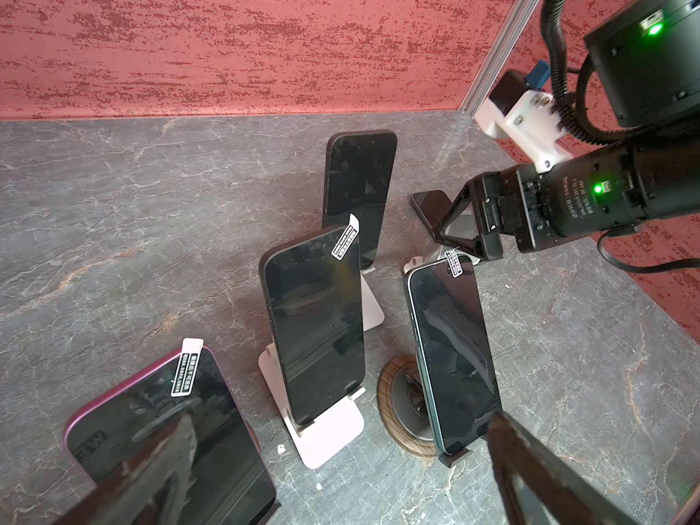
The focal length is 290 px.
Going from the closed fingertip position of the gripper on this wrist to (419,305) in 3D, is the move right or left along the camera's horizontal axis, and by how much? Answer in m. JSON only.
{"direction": "right", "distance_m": 0.059}

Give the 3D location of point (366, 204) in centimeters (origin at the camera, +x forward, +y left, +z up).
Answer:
(29.8, -1.6, 5.4)

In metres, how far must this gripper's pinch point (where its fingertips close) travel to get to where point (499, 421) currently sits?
0.049

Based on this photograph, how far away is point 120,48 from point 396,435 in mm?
590

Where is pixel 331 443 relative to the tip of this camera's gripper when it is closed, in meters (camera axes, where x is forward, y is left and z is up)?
(0.176, 0.014, -0.104)

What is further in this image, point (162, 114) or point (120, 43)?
point (162, 114)

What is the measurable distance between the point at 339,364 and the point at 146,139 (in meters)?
0.435

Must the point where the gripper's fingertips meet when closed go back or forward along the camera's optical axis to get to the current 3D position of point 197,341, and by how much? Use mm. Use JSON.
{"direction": "forward", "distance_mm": 70}

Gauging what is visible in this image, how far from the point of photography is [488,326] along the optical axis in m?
0.399

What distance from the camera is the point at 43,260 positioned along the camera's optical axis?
11.84 inches

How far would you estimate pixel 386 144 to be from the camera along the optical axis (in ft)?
0.879

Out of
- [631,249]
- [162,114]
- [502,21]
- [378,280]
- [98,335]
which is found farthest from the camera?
[502,21]

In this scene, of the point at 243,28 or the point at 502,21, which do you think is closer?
the point at 243,28

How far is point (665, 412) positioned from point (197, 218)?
64.7 centimetres

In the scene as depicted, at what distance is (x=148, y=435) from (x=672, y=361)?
650 mm

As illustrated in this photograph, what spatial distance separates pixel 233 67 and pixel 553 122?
48.2 cm

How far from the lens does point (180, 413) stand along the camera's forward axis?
0.163m

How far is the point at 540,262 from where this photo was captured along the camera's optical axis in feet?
1.642

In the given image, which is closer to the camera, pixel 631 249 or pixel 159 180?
pixel 159 180

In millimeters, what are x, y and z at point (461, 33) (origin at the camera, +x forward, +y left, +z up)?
(638, -238, 459)

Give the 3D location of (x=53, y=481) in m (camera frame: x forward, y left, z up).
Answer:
(0.215, 0.222, -0.154)

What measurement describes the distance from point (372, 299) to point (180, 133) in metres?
0.388

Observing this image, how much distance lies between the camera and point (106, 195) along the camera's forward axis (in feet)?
1.193

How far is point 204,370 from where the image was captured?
170 mm

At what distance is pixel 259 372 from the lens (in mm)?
294

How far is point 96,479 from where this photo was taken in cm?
13.9

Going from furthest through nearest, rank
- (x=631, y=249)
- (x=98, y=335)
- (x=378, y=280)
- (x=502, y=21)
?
(x=502, y=21) > (x=631, y=249) > (x=378, y=280) > (x=98, y=335)
